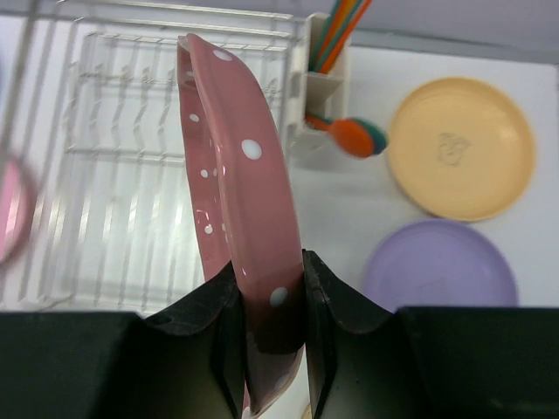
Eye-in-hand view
For my lab report, what is the width of the orange-yellow plate seen at (x=460, y=150) in cm? Round it. Leave out the unit.
19
Measure how far the dish rack seen at (x=92, y=109) and the orange-yellow plate seen at (x=460, y=150) are from each other. Use cm. Round it. Leave out the unit.
52
